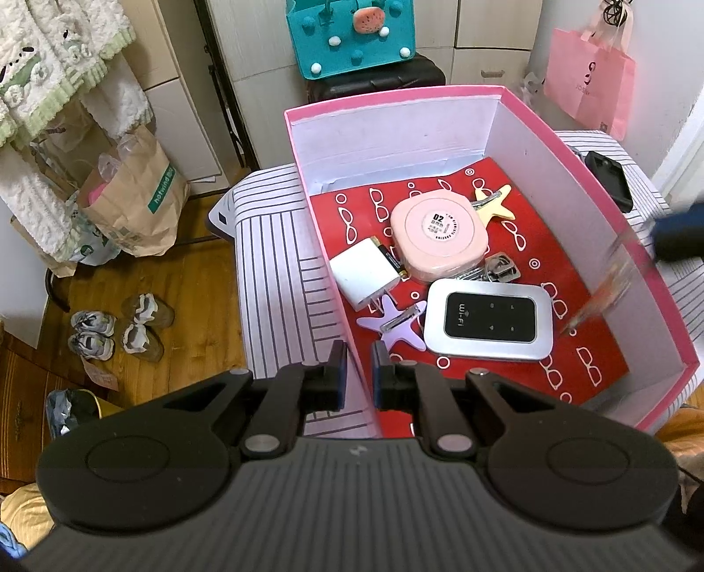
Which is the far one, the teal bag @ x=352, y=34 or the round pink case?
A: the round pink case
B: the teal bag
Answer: B
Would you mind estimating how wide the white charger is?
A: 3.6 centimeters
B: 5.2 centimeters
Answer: B
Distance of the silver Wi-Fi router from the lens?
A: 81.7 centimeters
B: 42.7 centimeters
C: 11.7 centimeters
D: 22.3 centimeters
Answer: D
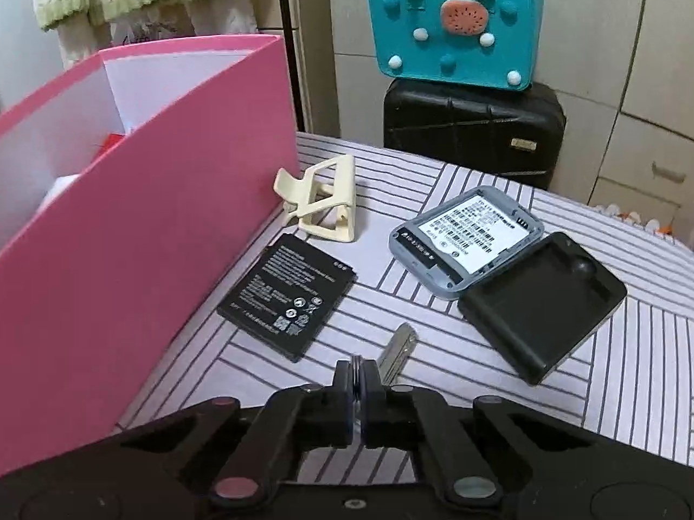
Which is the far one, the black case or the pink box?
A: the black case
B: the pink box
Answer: A
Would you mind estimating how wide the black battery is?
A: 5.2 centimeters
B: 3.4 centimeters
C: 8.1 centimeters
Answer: A
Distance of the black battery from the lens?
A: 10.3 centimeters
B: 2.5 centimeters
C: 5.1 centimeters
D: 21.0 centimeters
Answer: D
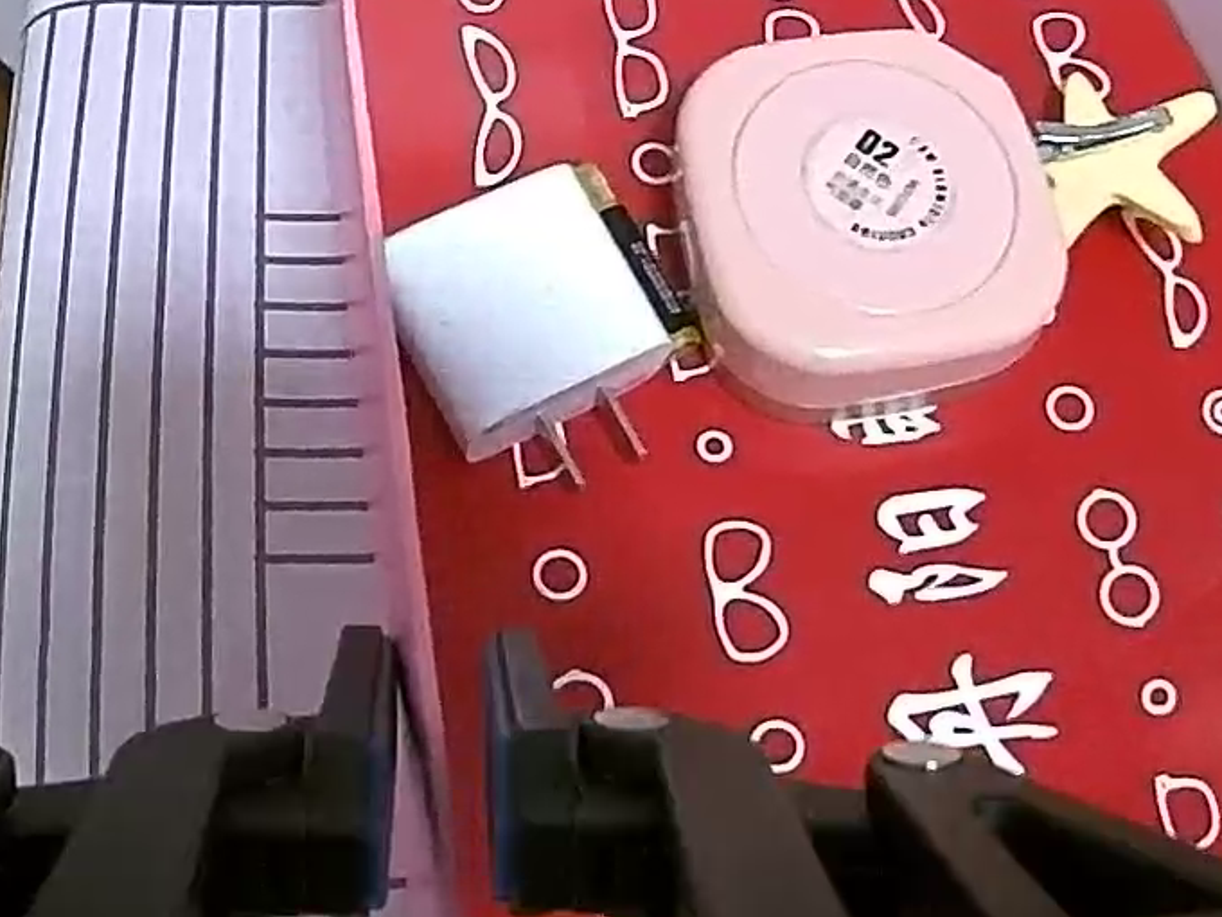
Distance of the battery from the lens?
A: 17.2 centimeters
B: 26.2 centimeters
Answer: B
